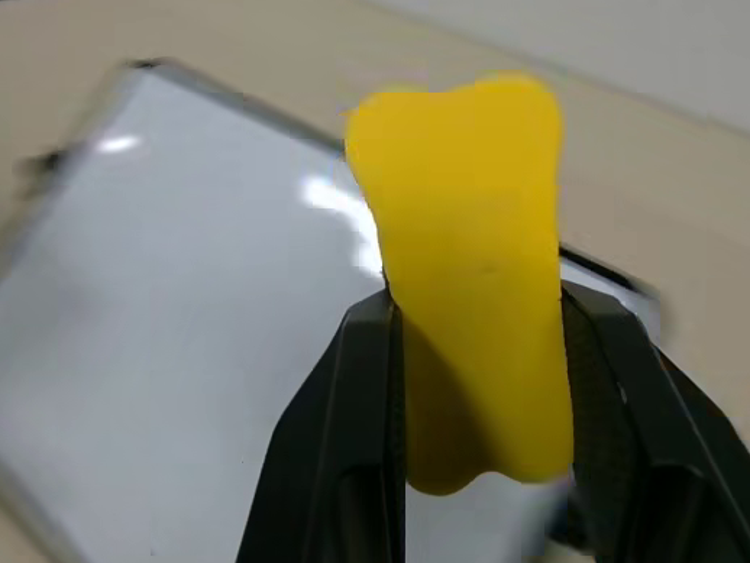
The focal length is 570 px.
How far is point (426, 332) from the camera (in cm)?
9.0
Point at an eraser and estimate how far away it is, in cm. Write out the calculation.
Position in the image: (472, 271)
Edges: (448, 92), (496, 471)
Size in the image = sqrt((496 - 448)**2 + (471 - 92)**2) = 382 px
Physical size ~ 6.3 cm
Depth = focal length * physical size / size in the image = 570 * 6.3 / 382 = 9.4 cm
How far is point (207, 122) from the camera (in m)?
0.272
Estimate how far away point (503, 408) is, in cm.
9.0
